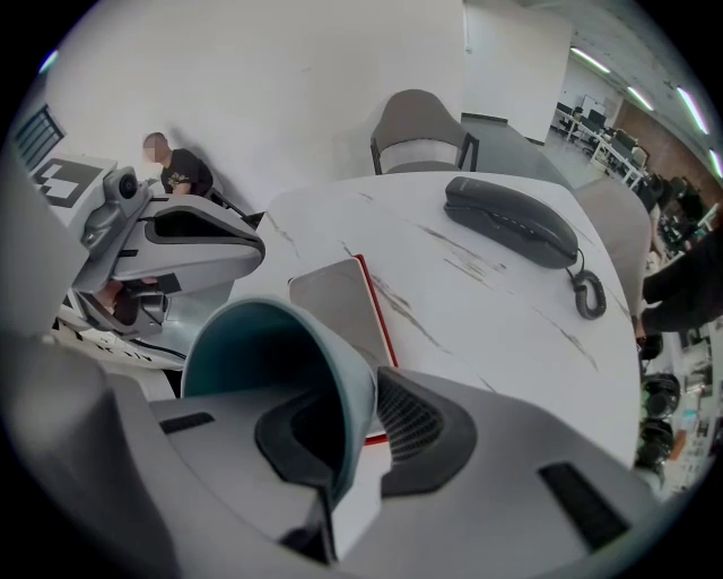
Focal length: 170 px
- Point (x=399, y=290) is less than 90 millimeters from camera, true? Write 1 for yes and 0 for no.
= 0
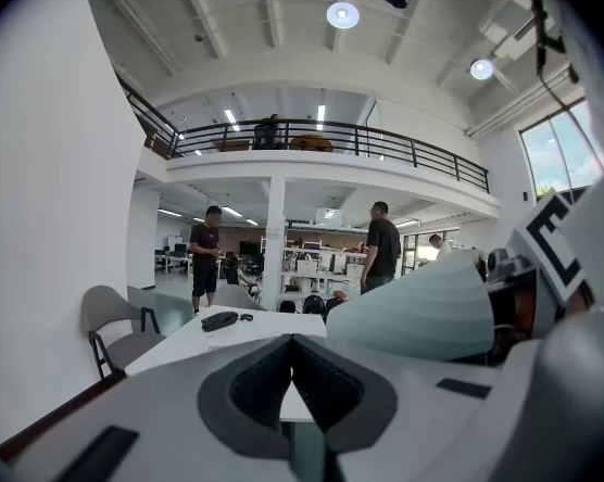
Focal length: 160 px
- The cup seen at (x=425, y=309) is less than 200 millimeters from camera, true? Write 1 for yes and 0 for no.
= 1
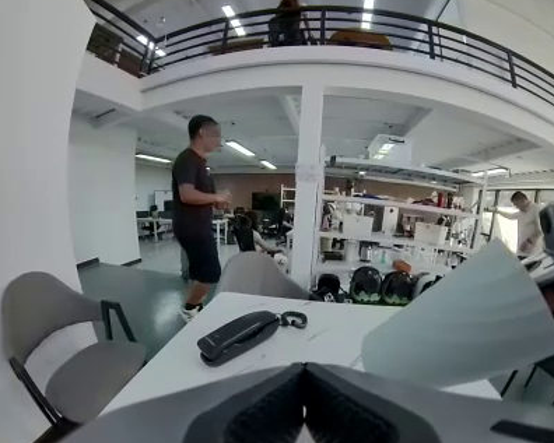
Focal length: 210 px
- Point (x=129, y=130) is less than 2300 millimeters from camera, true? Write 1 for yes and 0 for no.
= 0
